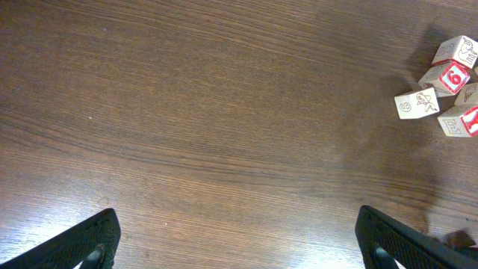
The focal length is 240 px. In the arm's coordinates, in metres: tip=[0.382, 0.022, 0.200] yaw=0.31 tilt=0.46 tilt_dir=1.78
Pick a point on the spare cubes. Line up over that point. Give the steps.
Spare cubes: pixel (447, 75)
Going straight down, the gripper lands at: (229, 161)
Offset right in the picture ≈ 0.259 m
Offset up in the picture ≈ 0.109 m
Picture right, in the arm's axes = (cos(yaw), sin(yaw)) = (cos(0.31), sin(0.31)) = (0.952, 0.305)
Picture up, in the arm's axes = (-sin(yaw), cos(yaw)) = (-0.305, 0.952)
Move = offset right × picture right + offset up × picture up = 0.259 × (0.952, 0.305) + 0.109 × (-0.305, 0.952) = (0.213, 0.183) m
New position = tip + move = (0.382, 0.022) + (0.213, 0.183) = (0.595, 0.205) m
Length of the move = √(0.213² + 0.183²) = 0.281 m
Lined up before moving (within 0.02 m)? 0.281 ≥ 0.02, so no
